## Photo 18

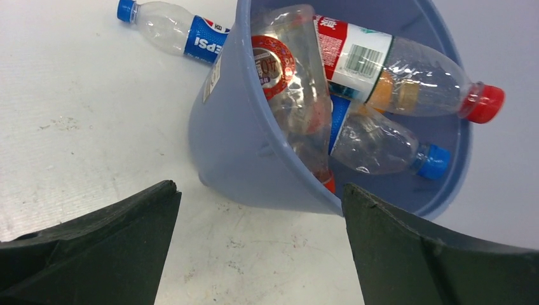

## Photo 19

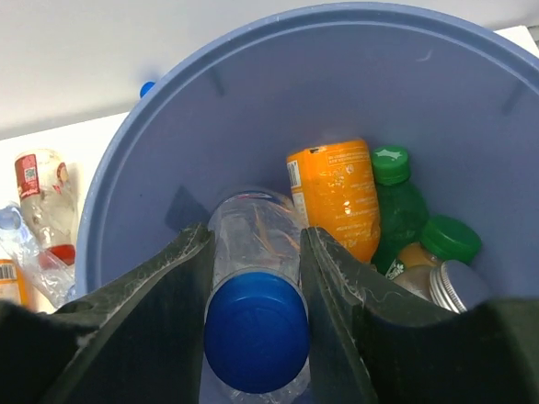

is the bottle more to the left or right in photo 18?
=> right
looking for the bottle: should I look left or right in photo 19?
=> right
